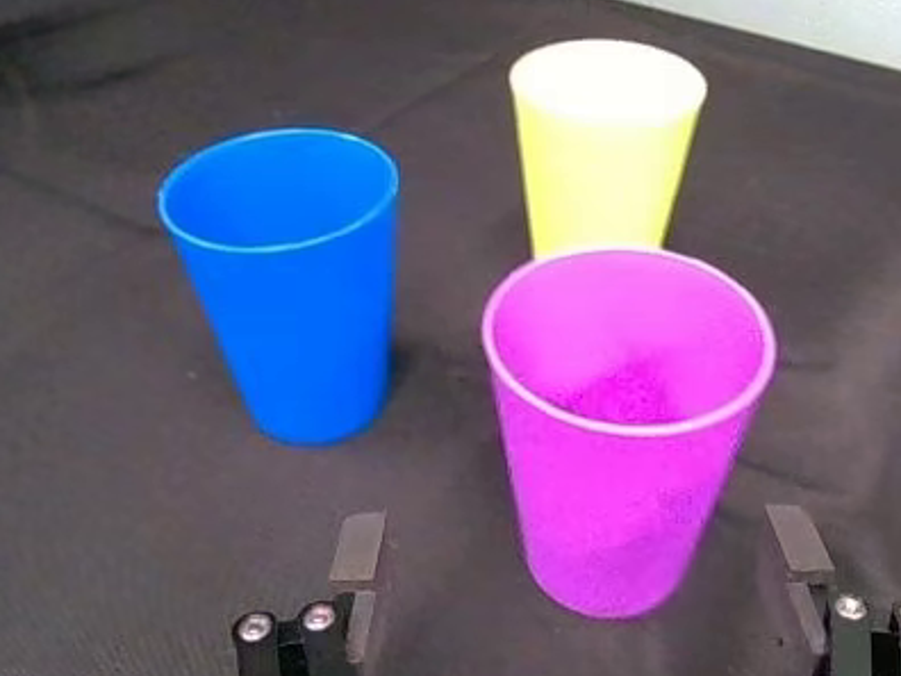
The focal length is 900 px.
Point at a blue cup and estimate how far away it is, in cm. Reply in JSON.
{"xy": [287, 283], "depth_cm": 22.7}
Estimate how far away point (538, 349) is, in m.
0.230
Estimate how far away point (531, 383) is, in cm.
23.4
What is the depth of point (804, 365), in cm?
31.1
